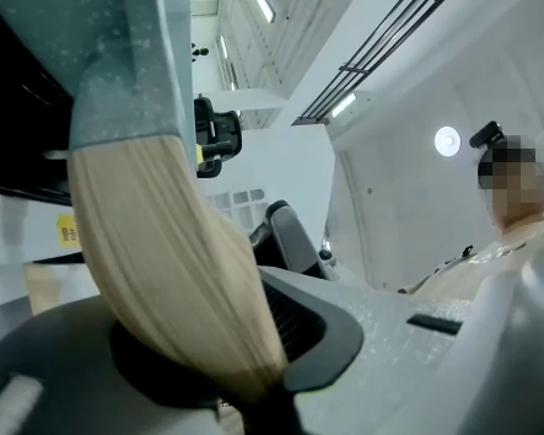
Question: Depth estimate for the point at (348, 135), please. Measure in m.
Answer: 4.794 m

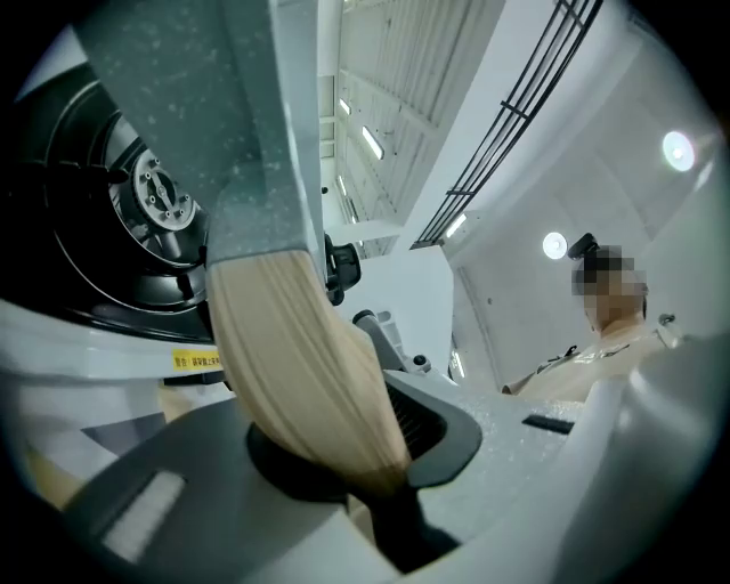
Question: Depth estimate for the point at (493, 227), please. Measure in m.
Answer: 3.557 m

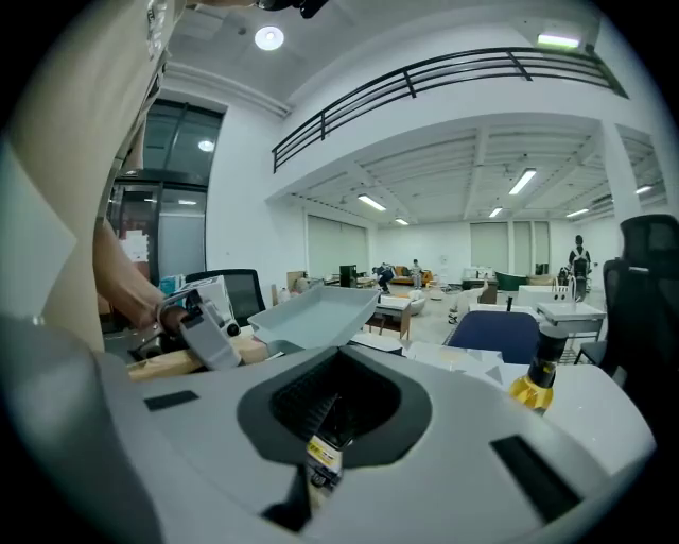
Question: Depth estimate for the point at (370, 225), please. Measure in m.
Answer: 6.414 m

